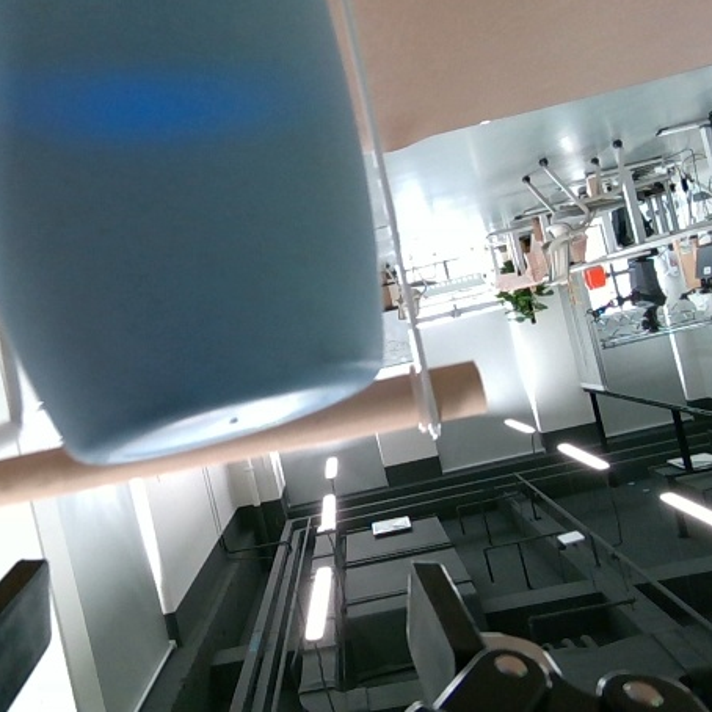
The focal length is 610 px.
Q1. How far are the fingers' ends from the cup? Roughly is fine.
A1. 11 centimetres

